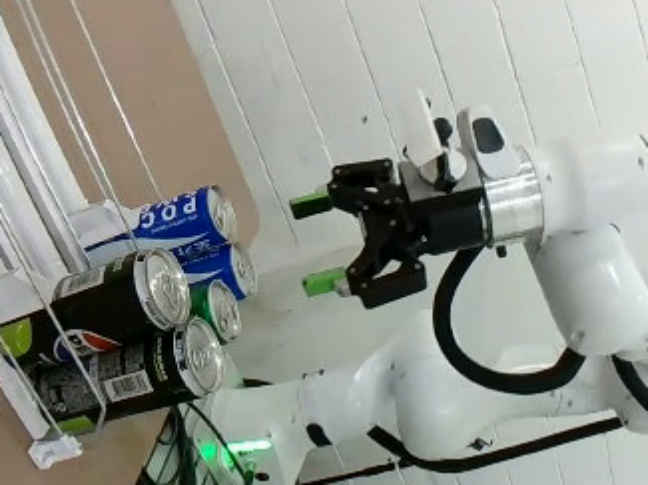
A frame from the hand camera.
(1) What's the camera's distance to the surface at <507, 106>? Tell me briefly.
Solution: Close to 1.93 m.
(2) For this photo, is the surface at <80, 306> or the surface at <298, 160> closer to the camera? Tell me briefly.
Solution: Looks like the surface at <80, 306>.
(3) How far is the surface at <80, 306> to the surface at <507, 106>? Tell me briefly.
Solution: approx 1.68 m
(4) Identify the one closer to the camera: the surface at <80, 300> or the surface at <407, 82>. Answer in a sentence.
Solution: The surface at <80, 300> is nearer.
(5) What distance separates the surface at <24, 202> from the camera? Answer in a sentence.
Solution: That's 0.56 m.
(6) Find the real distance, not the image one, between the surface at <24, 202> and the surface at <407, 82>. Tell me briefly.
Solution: Roughly 1.53 m in a straight line.
